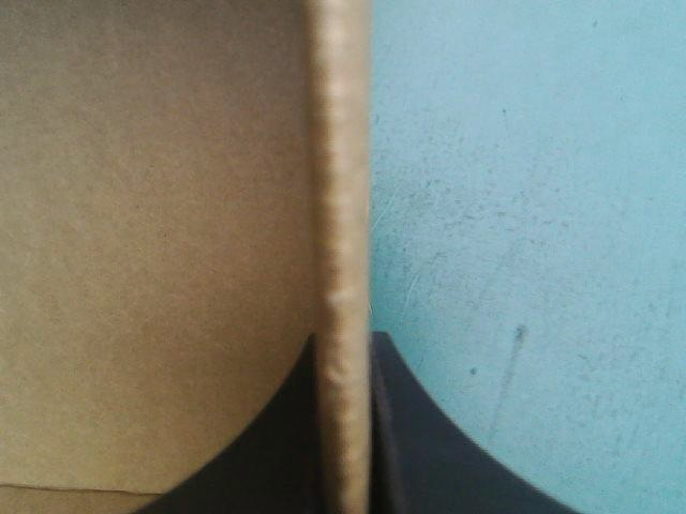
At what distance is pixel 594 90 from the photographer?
0.349 meters

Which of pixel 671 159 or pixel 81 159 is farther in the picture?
pixel 671 159

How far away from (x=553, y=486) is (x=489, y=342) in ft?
0.294

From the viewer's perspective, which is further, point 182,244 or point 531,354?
point 531,354

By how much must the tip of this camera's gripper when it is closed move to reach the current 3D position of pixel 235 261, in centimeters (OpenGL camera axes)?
(-3.0, 2.4, -2.2)

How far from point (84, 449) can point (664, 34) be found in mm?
397

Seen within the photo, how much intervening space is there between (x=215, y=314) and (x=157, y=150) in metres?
0.047

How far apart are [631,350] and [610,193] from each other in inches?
3.84

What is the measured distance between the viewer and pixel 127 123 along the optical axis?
136 millimetres

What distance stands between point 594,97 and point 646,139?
42 millimetres

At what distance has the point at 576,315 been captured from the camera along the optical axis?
0.329 m

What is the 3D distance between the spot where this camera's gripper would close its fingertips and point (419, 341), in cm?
22.0

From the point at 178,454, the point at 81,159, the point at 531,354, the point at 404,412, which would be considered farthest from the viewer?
the point at 531,354

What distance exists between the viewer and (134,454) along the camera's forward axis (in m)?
0.162

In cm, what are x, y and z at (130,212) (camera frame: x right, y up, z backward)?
(-5.6, 0.5, -14.2)

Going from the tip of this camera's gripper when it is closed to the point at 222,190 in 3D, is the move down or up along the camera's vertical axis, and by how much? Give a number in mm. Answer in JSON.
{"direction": "up", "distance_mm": 43}

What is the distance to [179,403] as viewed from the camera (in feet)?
0.511

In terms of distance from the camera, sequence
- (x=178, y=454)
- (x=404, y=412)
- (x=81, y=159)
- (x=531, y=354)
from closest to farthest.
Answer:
(x=404, y=412) < (x=81, y=159) < (x=178, y=454) < (x=531, y=354)

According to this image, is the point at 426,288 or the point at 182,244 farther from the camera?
the point at 426,288

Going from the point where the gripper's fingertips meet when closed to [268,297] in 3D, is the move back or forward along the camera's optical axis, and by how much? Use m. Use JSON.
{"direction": "forward", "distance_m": 0.023}

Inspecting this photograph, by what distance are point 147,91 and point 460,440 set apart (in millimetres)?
109

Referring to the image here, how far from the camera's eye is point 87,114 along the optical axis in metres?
0.136

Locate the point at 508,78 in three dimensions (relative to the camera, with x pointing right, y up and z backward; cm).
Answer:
(11.1, 10.2, -35.5)

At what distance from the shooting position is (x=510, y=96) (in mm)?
353

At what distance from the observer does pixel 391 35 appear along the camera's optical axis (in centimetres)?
36.7

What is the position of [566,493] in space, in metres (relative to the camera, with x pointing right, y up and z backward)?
(0.132, -0.154, -0.314)

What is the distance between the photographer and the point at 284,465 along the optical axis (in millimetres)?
70
